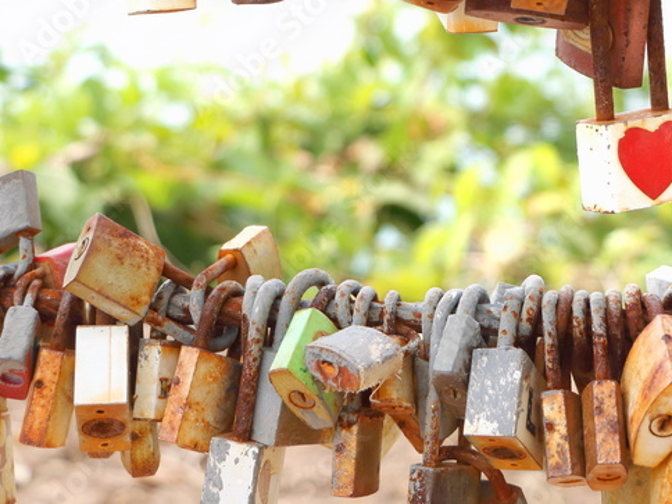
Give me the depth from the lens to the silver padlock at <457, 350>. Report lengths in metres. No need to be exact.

0.67 m

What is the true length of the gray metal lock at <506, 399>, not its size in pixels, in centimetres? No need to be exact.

6 cm

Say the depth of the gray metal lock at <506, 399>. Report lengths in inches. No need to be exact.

26 in

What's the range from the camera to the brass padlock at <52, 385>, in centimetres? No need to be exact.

70 cm

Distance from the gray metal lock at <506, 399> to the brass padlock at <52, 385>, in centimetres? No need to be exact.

17 cm

